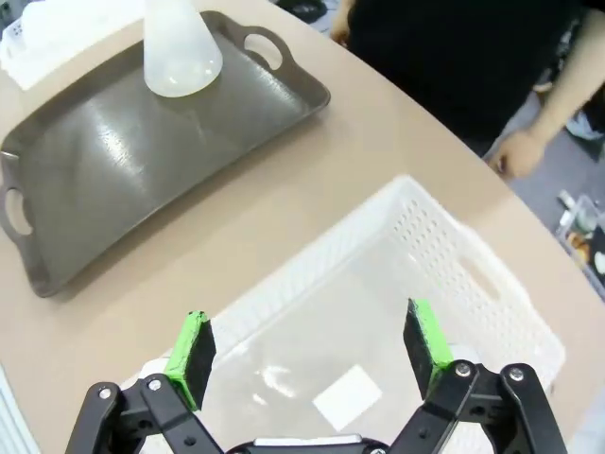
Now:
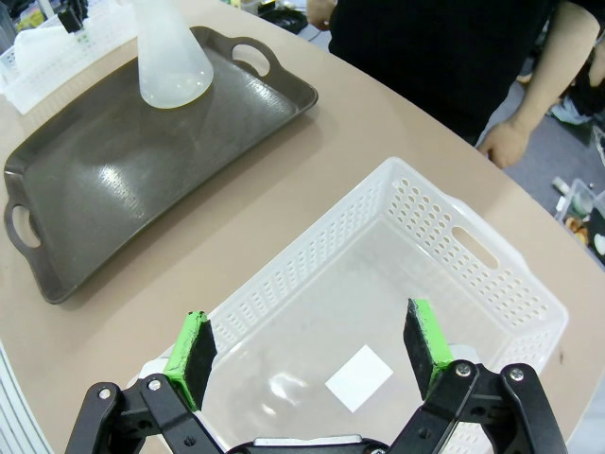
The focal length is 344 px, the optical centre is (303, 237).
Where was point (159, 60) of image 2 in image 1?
[166, 46]
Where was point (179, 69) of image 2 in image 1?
[186, 57]
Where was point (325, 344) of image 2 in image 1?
[317, 361]
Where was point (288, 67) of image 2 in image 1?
[301, 63]
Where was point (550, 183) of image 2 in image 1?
[556, 196]
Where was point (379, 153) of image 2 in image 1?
[389, 163]
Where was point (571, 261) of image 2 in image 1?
[573, 292]
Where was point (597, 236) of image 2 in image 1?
[598, 254]
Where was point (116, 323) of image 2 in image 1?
[106, 321]
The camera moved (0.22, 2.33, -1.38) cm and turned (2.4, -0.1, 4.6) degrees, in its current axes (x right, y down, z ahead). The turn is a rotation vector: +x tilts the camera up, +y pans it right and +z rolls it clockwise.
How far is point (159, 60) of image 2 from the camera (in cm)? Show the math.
In image 1: (166, 46)
Lens distortion: too large to triangulate
Depth by eye: about 34.9 cm
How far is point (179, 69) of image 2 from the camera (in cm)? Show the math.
In image 1: (186, 57)
Lens distortion: too large to triangulate
Depth by eye: about 37.5 cm
